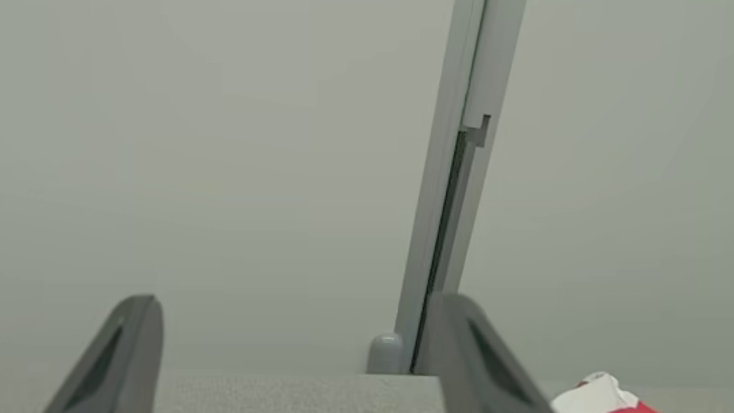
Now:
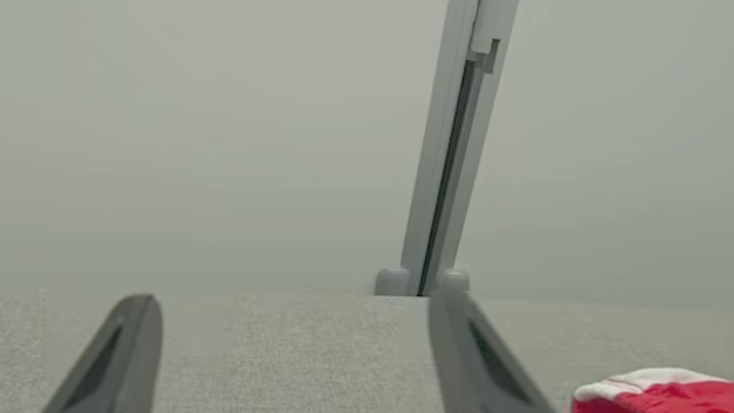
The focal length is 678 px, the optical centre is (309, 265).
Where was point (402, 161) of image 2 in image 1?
[395, 230]
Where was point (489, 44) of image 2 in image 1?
[480, 119]
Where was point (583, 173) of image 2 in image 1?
[575, 243]
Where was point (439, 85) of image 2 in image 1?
[432, 158]
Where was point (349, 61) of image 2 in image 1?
[343, 133]
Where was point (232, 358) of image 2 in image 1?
out of view
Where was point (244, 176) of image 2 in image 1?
[238, 245]
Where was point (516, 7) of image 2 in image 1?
[506, 83]
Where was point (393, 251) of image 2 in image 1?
[386, 320]
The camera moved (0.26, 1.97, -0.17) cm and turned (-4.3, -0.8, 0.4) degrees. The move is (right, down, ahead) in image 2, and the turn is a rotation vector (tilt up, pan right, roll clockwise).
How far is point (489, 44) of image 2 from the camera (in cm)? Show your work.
Match in image 1: (480, 119)
Lens distortion: small
With the camera's turn undone = (480, 119) rotated by (4.3, 0.8, -0.4) degrees = (492, 63)
Shift in y = 63 - 44 = 19 px
Pixels from centre = 63 - 265 = -202 px
Depth = (focal length × move down - pixels from centre × move ahead) / shift = (678 × 1.97 - (-202) × (-0.17)) / 19 = (1335.66 - 34.34) / 19 = 1301.32 / 19 = 68.5 cm
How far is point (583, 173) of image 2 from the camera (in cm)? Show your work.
Match in image 1: (575, 243)
Lens distortion: small
With the camera's turn undone = (575, 243) rotated by (4.3, 0.8, -0.4) degrees = (587, 190)
Shift in y = 190 - 173 = 17 px
Pixels from centre = 190 - 265 = -75 px
Depth = (focal length × move down - pixels from centre × move ahead) / shift = (678 × 1.97 - (-75) × (-0.17)) / 17 = (1335.66 - 12.75) / 17 = 1322.91 / 17 = 77.8 cm
